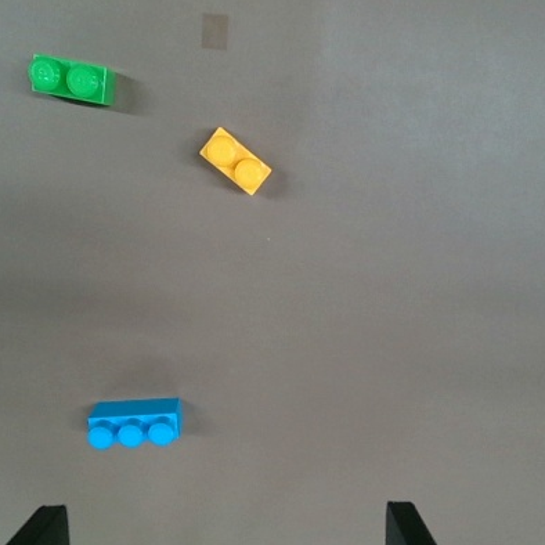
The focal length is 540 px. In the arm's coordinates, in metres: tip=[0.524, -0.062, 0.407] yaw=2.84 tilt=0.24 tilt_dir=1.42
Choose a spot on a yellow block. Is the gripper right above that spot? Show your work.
Yellow block: at (234, 159)
Where the gripper would land: (238, 241)
Gap right in the image ≈ 0.000 m
Gap up in the image ≈ 0.085 m
Image right, in the arm's axes = (cos(yaw), sin(yaw)) = (cos(2.84), sin(2.84)) = (-0.955, 0.297)
Image up, in the arm's axes = (-sin(yaw), cos(yaw)) = (-0.297, -0.955)
Move = gap right × image right + gap up × image up = 0.000 × (-0.955, 0.297) + 0.085 × (-0.297, -0.955) = (-0.025, -0.081) m
Target = tip + move = (0.524, -0.062) + (-0.025, -0.081) = (0.499, -0.143) m
Length of the move = √((-0.025)² + (-0.081)²) = 0.085 m
Lined up (within 0.02 m)? 0.085 ≥ 0.02, so no
